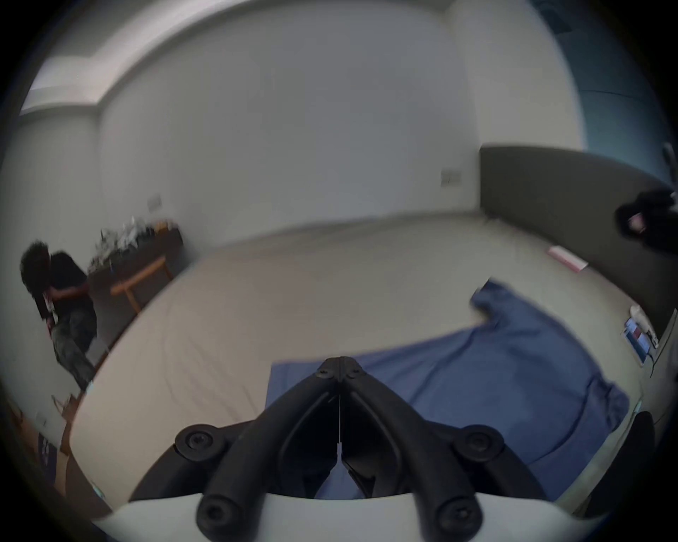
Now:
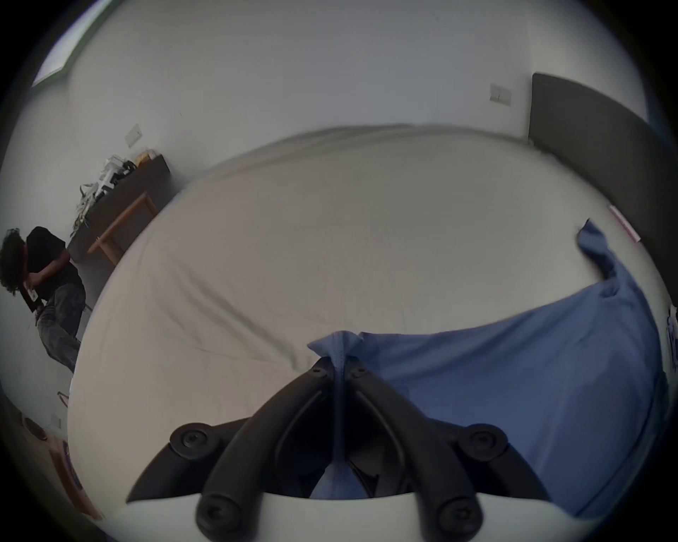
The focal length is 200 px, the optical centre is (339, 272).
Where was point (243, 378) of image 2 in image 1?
[248, 378]
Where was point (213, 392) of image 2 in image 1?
[231, 386]
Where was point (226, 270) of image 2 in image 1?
[240, 328]
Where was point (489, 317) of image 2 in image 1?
[375, 352]
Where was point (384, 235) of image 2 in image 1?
[328, 312]
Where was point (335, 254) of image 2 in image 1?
[300, 322]
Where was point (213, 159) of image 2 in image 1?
[221, 238]
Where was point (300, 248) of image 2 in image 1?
[282, 318]
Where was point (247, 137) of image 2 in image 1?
[249, 225]
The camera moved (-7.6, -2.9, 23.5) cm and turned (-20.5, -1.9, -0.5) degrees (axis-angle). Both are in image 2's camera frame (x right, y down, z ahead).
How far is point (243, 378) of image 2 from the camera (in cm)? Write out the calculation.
Same point in image 1: (248, 378)
Lens distortion: too large to triangulate
Depth ≈ 17.3 cm
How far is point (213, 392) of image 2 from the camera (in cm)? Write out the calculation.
Same point in image 1: (231, 386)
Lens distortion: too large to triangulate
Depth ≈ 16.3 cm
